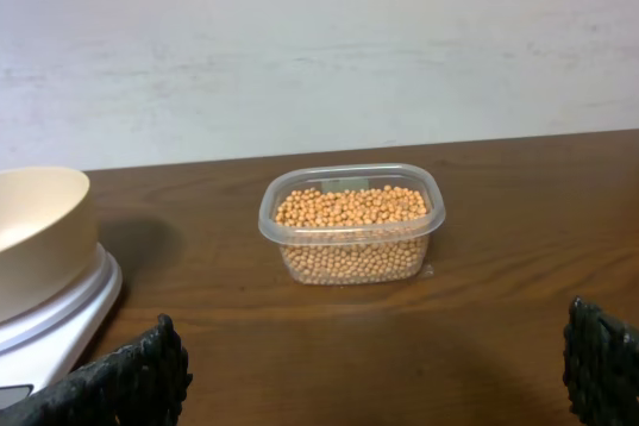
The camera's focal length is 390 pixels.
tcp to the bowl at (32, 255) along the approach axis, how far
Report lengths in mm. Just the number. 151
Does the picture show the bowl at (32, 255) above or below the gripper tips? above
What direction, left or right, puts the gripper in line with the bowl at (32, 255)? left
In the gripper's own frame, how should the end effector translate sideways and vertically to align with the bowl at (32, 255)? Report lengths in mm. left 227 / down 64
